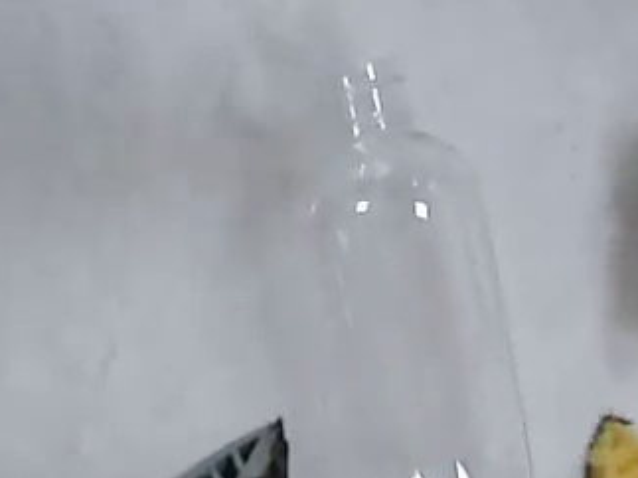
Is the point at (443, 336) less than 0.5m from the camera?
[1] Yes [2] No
1
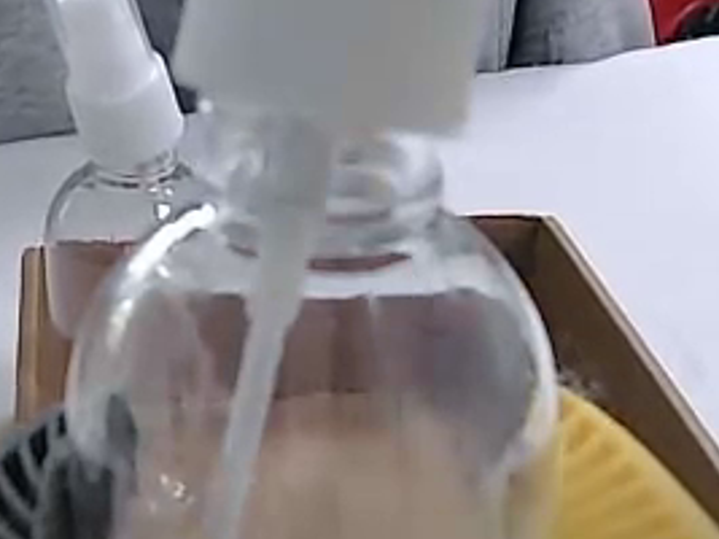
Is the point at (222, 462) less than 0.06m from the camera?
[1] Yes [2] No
2
